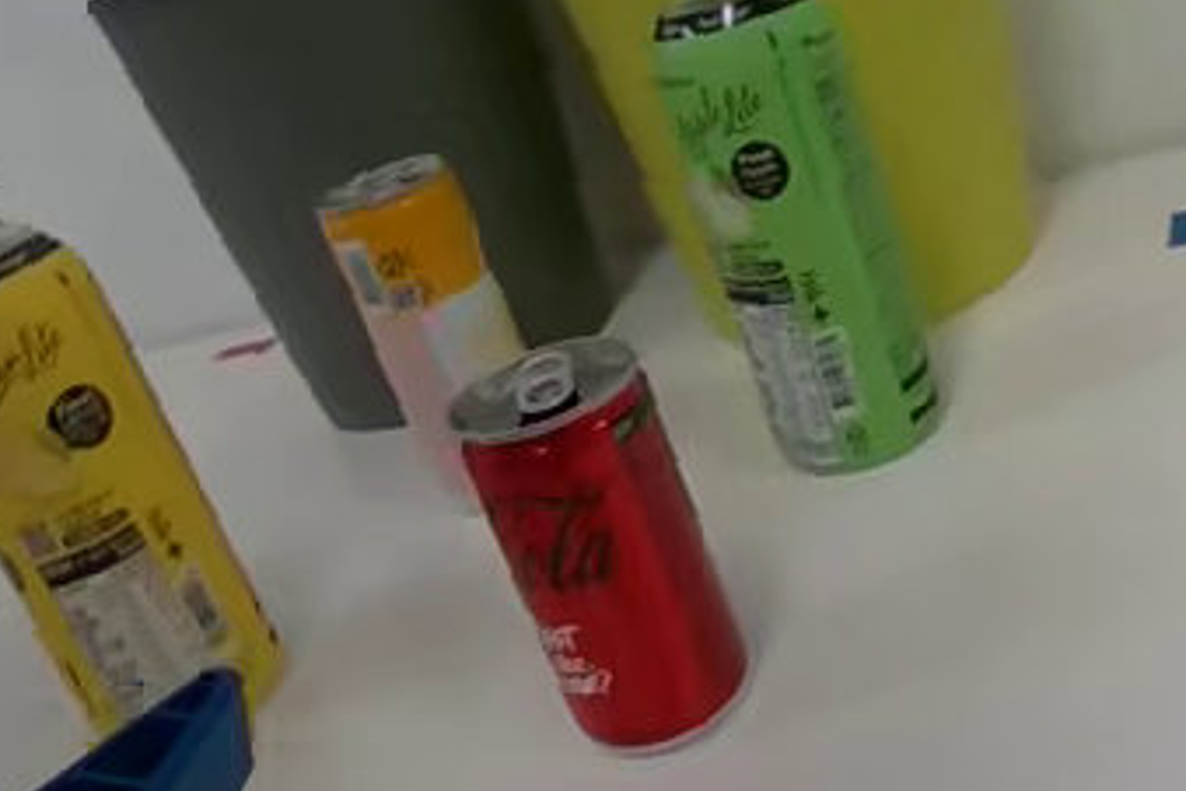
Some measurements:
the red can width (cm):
5.0
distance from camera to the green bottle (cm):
44.5
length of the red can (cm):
11.3
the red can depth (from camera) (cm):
34.8
